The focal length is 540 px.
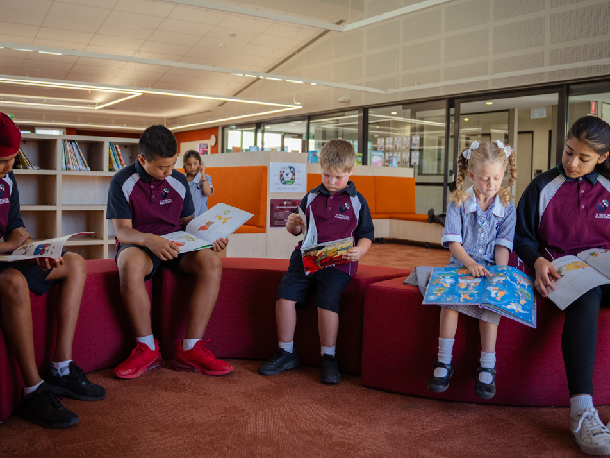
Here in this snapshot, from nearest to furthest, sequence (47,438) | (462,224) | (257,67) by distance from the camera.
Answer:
1. (47,438)
2. (462,224)
3. (257,67)

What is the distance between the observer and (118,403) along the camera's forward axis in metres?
1.85

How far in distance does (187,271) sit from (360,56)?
900 centimetres

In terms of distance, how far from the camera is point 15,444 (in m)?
1.51

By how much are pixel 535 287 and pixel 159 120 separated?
58.1 ft

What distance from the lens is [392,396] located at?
2056mm

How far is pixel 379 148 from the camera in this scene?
10.4 m

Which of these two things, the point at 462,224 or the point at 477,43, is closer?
the point at 462,224

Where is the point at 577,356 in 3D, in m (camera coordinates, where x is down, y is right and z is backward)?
(0.41, 0.86, -1.76)

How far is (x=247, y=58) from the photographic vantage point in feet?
38.2

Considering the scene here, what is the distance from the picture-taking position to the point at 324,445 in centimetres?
160

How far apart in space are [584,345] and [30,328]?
1.77 meters

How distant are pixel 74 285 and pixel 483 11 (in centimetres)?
814

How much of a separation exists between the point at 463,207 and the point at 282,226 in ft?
10.1

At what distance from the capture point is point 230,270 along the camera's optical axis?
2.42 meters

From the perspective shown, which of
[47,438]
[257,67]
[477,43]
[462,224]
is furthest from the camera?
[257,67]

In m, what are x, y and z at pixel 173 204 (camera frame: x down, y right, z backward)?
(-0.11, -0.59, -2.37)

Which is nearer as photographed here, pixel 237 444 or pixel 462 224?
pixel 237 444

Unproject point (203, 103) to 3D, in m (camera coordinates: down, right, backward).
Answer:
(-3.55, -2.88, -15.11)

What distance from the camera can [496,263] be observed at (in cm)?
208

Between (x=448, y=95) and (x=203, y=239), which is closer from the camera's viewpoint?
(x=203, y=239)

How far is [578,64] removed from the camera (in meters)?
6.97

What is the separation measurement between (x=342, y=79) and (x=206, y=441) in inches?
393
